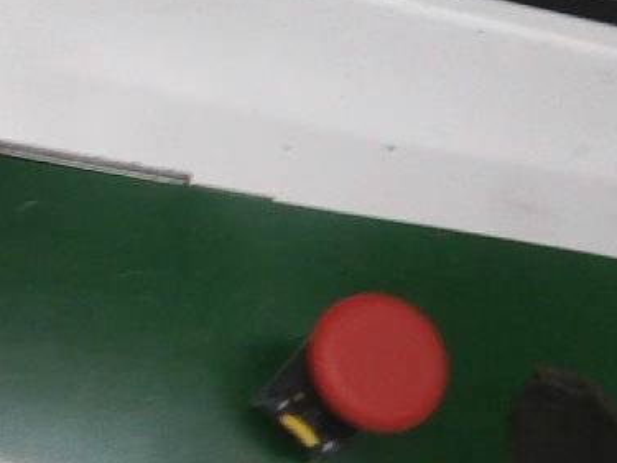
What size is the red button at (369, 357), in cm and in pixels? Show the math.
Real size ≈ 3.9 cm
Edge pixels: (319, 323), (438, 403)
Size in pixels = √((438 − 319)² + (403 − 323)²) = 143 px
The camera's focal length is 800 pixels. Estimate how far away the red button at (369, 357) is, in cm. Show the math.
Distance = focal length × real size ÷ size in pixels = 800 × 3.9 ÷ 143 = 21.8 cm
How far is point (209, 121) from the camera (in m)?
0.387
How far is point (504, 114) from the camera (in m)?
0.425
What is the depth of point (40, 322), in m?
0.275
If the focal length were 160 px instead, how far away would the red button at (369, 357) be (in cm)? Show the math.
Distance = focal length × real size ÷ size in pixels = 160 × 3.9 ÷ 143 = 4.4 cm
